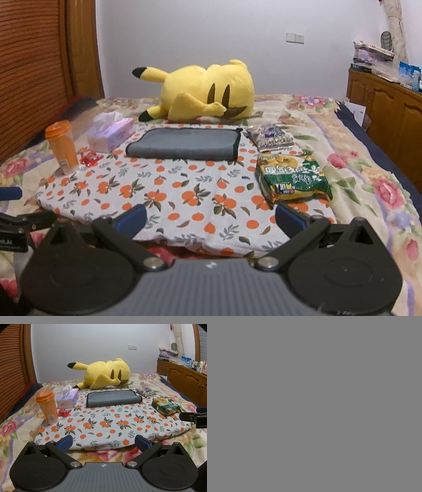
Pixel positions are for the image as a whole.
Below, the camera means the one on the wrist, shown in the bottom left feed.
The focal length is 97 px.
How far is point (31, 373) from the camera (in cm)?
130.9
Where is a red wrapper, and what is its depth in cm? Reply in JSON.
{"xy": [64, 412], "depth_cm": 42.4}
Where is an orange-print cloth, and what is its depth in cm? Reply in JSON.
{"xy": [103, 425], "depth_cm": 36.5}
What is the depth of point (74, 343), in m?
1.322
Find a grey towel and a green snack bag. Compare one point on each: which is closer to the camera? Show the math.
Grey towel: pixel (112, 399), depth ≈ 49.0 cm
Green snack bag: pixel (166, 406), depth ≈ 39.3 cm
Compare the depths: 39.3 < 49.0
Closer: green snack bag
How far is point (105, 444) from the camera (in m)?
0.289
